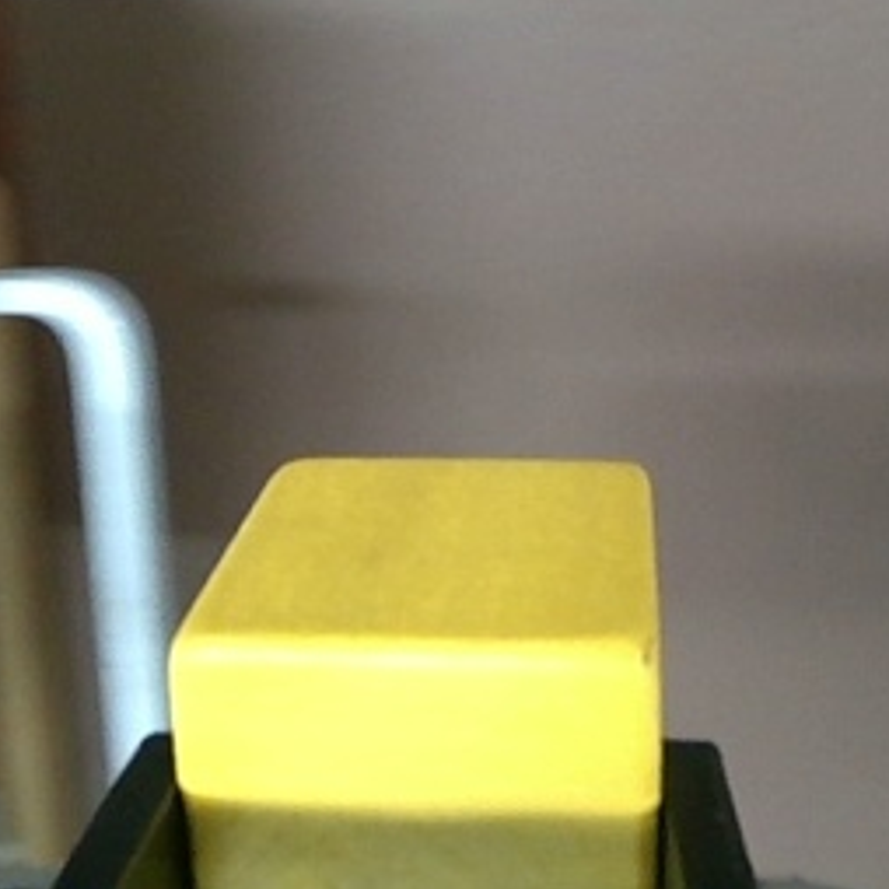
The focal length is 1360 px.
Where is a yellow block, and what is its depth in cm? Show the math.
Position in the image: (414, 670)
Opposite edges: (176, 749), (659, 749)
Size in the image = 659 - 176 = 483 px
Real size: about 4.9 cm
Distance from the camera = focal length * real size / size in the image = 1360 * 4.9 / 483 = 13.8 cm
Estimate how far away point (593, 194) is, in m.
0.412
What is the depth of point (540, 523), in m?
0.161
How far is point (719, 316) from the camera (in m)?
0.418
